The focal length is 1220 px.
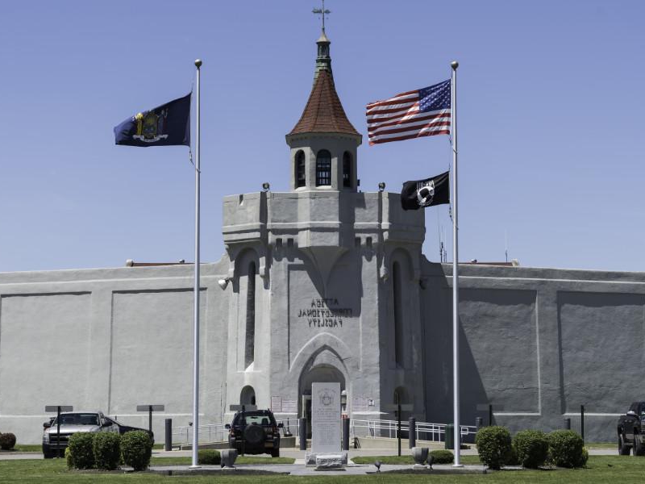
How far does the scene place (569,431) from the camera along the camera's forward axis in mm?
36658

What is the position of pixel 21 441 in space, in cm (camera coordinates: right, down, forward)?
(-1479, 980, 6003)

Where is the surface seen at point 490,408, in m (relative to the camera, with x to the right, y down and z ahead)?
(6.30, 6.24, 45.76)

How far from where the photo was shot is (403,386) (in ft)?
179

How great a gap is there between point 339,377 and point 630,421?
48.3 feet

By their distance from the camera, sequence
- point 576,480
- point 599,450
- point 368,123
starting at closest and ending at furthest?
point 576,480 → point 368,123 → point 599,450

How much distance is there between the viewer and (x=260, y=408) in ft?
177

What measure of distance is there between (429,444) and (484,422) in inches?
364

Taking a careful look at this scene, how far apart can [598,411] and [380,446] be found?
1469 centimetres

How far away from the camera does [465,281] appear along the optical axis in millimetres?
58567

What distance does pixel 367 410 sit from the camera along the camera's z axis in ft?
176

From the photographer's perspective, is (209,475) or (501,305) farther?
(501,305)

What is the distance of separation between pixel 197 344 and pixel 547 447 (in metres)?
10.6

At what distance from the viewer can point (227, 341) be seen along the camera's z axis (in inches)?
2250

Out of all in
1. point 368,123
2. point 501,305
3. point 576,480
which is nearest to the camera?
point 576,480

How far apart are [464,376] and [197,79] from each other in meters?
26.5

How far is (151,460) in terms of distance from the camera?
4068cm

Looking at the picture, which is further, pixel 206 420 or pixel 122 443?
pixel 206 420

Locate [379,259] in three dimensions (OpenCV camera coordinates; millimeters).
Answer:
(2547, 776, 54709)

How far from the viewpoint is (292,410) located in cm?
5335

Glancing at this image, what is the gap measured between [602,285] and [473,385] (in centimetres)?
838

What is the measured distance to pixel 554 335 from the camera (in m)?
59.6
